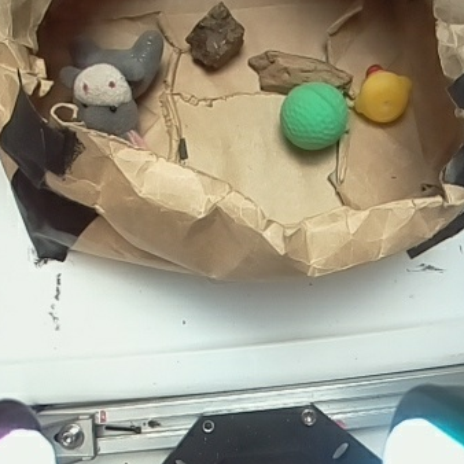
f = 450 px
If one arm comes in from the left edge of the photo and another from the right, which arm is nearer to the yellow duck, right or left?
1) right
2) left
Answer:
1
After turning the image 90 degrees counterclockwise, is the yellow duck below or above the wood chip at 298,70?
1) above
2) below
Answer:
1
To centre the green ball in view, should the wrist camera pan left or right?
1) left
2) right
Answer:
2
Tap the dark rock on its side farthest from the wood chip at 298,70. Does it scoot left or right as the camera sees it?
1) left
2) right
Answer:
2
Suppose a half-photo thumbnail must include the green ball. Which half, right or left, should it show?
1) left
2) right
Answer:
2
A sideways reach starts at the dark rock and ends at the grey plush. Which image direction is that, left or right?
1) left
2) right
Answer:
1
